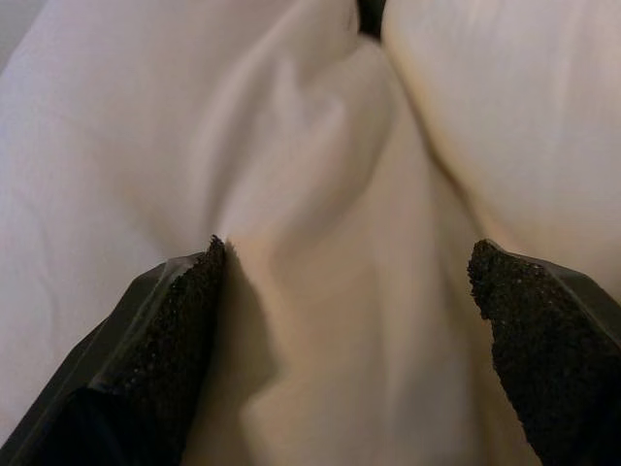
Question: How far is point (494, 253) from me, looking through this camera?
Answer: 0.094 m

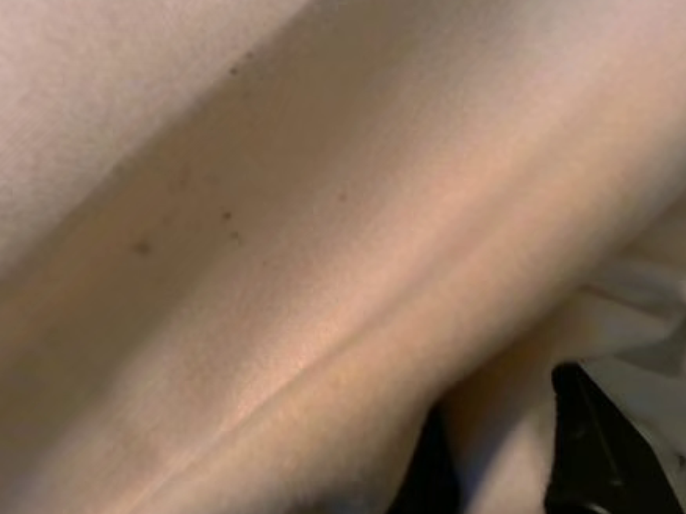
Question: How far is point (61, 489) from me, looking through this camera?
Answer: 0.072 m

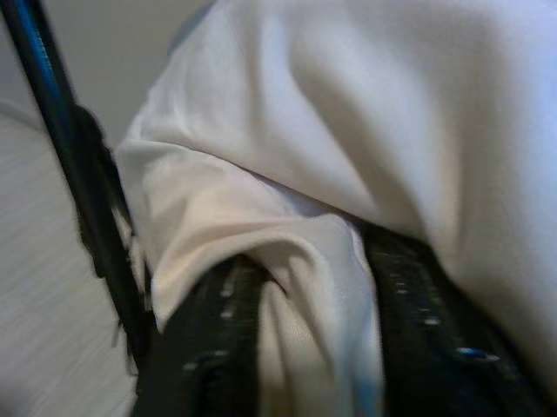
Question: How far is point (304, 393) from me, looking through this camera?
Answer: 0.064 m

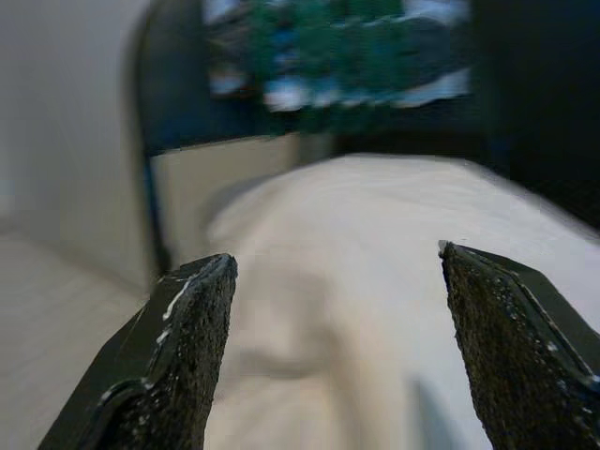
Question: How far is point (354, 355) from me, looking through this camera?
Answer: 0.144 m

